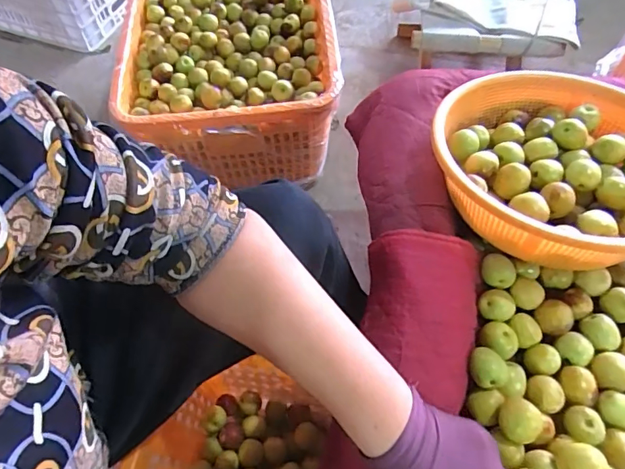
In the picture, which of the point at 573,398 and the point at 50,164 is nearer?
the point at 50,164

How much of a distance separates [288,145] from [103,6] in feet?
2.643

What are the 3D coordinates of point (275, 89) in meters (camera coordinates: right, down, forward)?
(-0.064, -0.253, 0.783)

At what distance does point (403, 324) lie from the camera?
44.2cm

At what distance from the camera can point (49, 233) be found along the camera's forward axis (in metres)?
0.229

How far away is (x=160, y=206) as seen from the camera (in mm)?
295

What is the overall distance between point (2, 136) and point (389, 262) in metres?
0.350

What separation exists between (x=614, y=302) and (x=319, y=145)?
1.692 ft

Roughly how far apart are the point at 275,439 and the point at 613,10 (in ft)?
4.530

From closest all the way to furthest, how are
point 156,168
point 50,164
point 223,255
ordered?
point 50,164 < point 156,168 < point 223,255

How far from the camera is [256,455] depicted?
0.685 metres

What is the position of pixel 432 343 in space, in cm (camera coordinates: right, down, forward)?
(10.7, 9.6, 44.3)

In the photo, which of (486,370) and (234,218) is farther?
(486,370)

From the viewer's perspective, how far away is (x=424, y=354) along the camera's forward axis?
440 millimetres

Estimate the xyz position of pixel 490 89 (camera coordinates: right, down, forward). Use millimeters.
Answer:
(220, -182, 576)

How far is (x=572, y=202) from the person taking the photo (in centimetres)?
49.3

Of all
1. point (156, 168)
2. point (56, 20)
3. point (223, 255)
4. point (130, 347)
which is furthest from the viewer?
point (56, 20)

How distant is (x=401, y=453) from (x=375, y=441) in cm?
2.0

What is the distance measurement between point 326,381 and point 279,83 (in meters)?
0.568

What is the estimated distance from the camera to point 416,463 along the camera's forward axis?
0.349 m

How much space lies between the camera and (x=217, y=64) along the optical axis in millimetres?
840

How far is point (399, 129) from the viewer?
57.8cm

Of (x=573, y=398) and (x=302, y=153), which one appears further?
(x=302, y=153)
